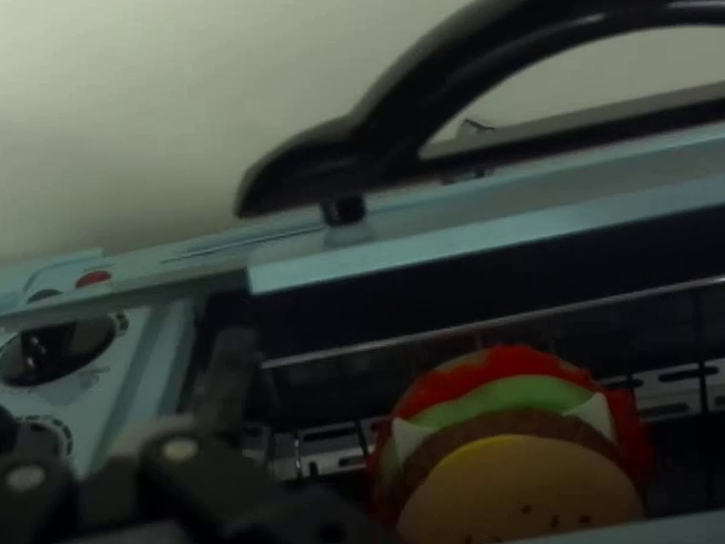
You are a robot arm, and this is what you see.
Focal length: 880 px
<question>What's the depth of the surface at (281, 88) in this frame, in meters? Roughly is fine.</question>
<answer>0.31 meters</answer>
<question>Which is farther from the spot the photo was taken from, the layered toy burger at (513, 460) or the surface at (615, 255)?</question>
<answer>The surface at (615, 255)</answer>
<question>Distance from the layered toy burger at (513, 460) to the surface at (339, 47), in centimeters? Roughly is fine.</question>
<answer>16 centimeters</answer>
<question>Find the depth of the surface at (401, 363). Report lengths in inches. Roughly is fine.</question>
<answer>10 inches</answer>
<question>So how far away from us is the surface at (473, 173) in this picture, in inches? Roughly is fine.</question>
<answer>6 inches</answer>
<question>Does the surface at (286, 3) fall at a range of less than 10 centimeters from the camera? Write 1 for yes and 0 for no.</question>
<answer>0</answer>
